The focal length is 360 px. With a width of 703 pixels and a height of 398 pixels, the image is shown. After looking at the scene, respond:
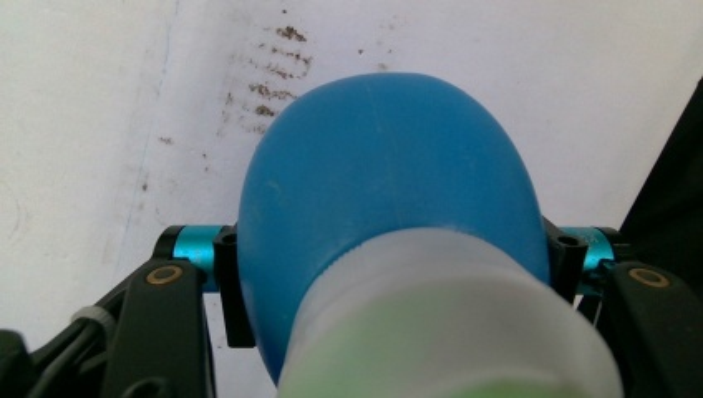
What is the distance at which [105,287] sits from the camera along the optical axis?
22.9 centimetres

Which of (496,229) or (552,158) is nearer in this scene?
(496,229)

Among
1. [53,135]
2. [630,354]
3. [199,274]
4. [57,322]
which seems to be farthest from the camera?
[57,322]

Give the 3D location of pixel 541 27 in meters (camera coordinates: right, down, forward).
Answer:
(0.110, -0.100, 0.208)

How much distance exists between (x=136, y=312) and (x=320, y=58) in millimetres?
171

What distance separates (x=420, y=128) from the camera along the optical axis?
0.087m

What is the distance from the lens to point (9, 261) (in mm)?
222

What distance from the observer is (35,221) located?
21.7 centimetres

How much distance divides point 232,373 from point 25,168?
0.593 ft

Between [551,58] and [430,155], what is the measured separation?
17.8 cm

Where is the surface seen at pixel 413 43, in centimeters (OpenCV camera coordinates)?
(3.5, -8.9, 20.6)

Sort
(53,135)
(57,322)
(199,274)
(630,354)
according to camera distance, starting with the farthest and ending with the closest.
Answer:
(57,322) > (53,135) > (199,274) > (630,354)

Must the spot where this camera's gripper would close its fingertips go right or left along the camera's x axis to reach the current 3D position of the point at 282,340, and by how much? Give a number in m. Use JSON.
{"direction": "left", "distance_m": 0.025}

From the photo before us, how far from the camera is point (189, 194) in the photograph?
0.218 metres

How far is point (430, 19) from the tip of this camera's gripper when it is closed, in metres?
0.146

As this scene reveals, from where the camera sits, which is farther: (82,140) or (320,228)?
(82,140)

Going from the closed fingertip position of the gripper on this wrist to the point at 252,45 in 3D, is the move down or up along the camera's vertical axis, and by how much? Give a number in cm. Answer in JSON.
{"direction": "up", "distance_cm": 9.4}

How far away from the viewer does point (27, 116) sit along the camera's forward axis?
0.669ft

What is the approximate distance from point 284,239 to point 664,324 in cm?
7.6

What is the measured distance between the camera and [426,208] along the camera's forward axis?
0.079m

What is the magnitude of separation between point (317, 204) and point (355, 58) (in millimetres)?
150

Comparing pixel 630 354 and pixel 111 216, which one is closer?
pixel 630 354

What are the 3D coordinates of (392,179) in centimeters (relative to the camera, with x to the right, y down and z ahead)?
(0.9, -0.4, 8.1)

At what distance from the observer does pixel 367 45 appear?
0.205m

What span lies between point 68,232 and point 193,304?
0.204m

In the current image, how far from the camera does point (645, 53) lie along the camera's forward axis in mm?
214

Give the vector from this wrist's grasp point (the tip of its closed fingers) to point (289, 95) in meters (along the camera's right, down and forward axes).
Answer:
(-0.046, -0.068, 0.095)
